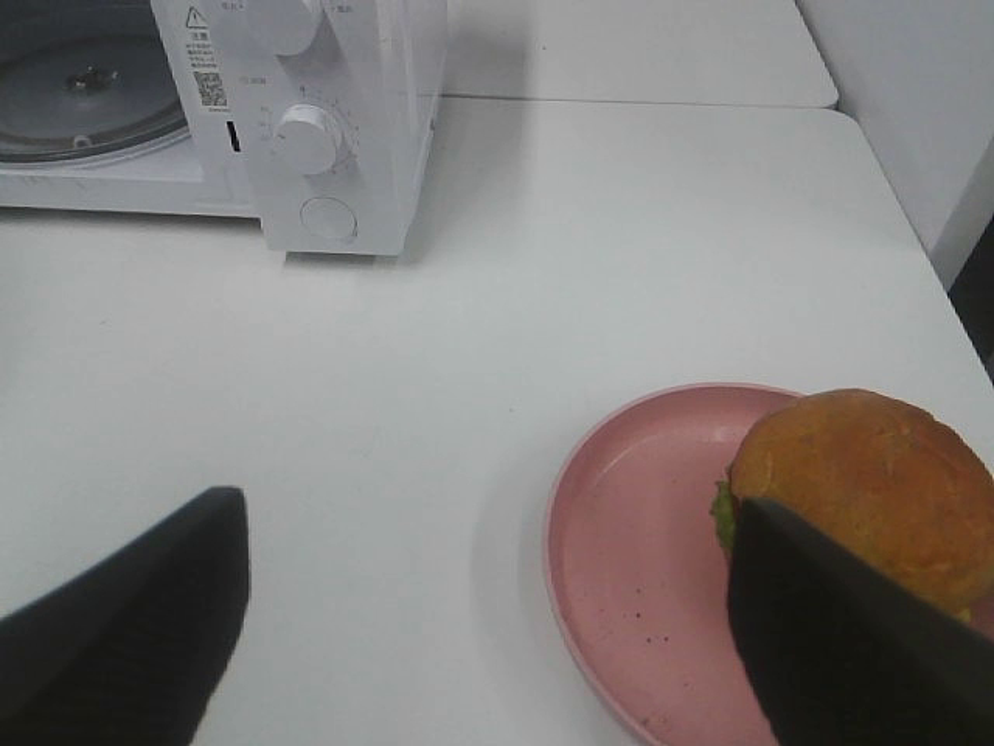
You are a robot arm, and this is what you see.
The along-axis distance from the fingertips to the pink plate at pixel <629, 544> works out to 22 centimetres.
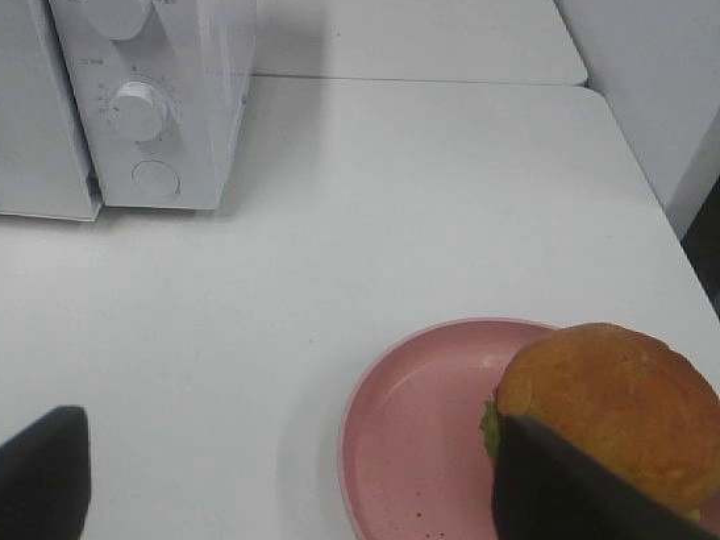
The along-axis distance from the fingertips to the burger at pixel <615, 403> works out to 15 centimetres.
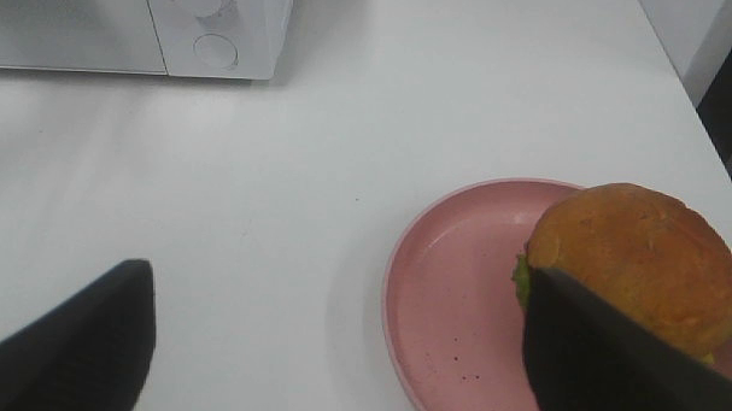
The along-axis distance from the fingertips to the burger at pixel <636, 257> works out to 15 centimetres.
